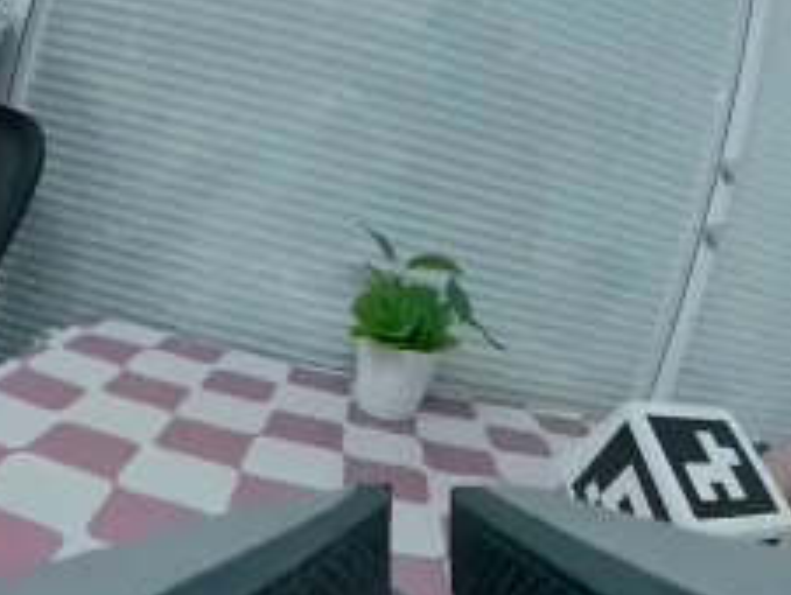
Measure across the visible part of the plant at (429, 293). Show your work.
Physical size: about 12.2 cm
Edge pixels: (424, 350), (433, 255)
Apparent size = sqrt((433 - 424)^2 + (350 - 255)^2) = 95 px
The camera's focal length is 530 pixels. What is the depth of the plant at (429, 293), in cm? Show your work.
Depth = focal length * physical size / apparent size = 530 * 12.2 / 95 = 68.1 cm
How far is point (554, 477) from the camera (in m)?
0.579
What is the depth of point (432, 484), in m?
0.500
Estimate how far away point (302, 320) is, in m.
0.751
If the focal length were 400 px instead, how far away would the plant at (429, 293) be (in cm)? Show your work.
Depth = focal length * physical size / apparent size = 400 * 12.2 / 95 = 51.4 cm
